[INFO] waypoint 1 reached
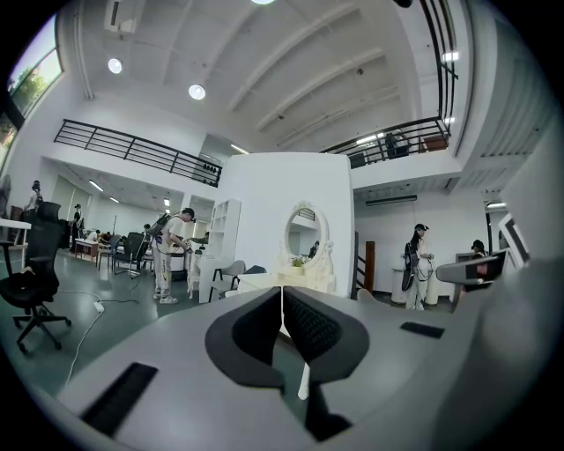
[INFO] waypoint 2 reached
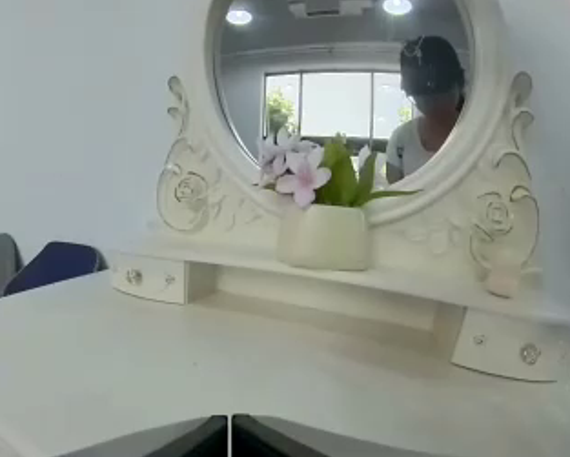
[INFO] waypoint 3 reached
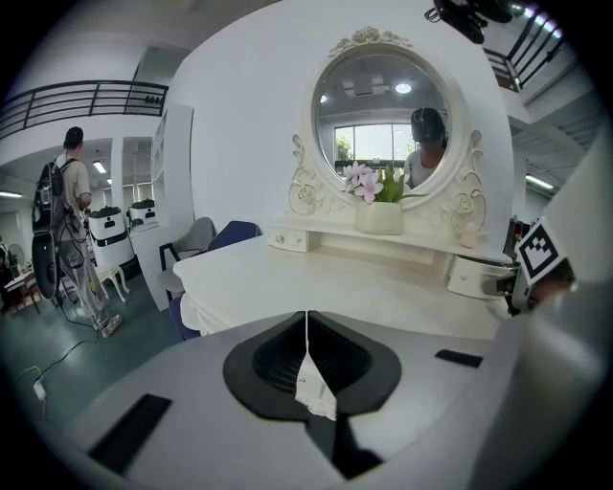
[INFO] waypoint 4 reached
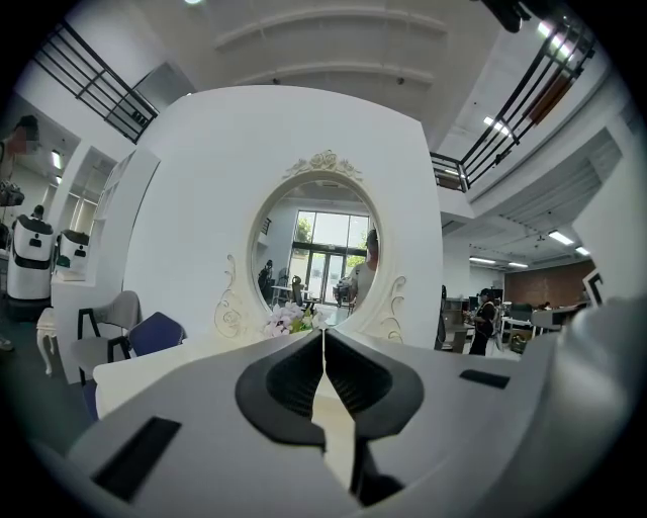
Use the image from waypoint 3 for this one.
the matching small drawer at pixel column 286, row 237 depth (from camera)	1.5 ft
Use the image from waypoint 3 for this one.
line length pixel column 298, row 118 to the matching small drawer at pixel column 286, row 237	1.5 ft
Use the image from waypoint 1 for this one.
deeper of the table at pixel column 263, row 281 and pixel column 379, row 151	pixel column 379, row 151
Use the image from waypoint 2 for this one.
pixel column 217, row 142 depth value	1.6 ft
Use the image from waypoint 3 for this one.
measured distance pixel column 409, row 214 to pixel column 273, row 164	1.8 ft
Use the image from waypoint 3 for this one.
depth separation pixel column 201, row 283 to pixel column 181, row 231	2.7 ft
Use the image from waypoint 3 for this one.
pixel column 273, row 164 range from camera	1.9 ft
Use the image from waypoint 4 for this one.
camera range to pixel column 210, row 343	1.4 ft
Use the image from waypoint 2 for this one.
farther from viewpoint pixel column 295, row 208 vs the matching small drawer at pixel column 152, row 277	the matching small drawer at pixel column 152, row 277
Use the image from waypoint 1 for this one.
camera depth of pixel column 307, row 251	4.3 ft
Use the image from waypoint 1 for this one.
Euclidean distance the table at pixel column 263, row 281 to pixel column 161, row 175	13.2 ft
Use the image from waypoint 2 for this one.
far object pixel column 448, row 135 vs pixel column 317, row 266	pixel column 448, row 135
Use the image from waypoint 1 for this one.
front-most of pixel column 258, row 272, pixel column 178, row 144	pixel column 258, row 272
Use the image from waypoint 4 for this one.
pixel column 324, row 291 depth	1.6 ft
